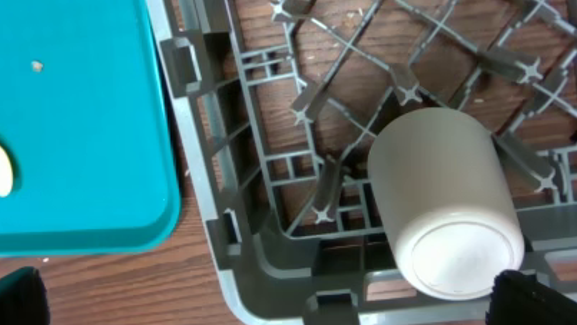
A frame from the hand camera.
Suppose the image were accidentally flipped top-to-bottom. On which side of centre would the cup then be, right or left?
right
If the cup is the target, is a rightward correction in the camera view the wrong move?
no
